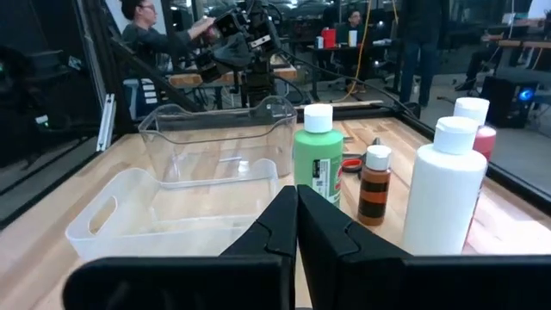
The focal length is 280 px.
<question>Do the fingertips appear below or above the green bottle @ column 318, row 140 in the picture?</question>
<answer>Below</answer>
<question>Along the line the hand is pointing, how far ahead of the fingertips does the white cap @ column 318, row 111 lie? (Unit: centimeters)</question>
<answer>16.4 cm</answer>
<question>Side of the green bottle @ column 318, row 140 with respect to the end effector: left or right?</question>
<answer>Right</answer>
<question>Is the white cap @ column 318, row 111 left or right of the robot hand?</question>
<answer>Right</answer>
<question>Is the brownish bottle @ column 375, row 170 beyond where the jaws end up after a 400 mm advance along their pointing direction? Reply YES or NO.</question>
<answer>NO</answer>
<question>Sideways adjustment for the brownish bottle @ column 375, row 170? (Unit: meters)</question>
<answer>Right by 0.107 m</answer>
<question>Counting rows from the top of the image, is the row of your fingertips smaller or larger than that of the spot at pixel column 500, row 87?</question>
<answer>Larger</answer>
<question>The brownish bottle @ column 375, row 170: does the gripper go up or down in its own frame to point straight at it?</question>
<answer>Down</answer>
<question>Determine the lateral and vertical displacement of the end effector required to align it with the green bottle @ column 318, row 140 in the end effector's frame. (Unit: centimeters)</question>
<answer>Right by 3.0 cm; down by 2.4 cm</answer>
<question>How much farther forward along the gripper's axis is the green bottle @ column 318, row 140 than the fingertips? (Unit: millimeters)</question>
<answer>152 mm</answer>
